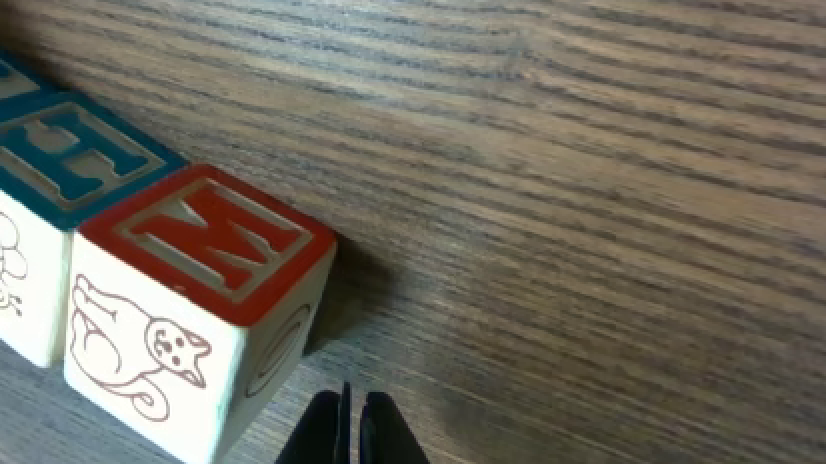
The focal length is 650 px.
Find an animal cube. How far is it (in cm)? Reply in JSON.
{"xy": [203, 259], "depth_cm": 9.2}
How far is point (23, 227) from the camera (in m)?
0.09
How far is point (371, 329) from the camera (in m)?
0.11
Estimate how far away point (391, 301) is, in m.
0.11
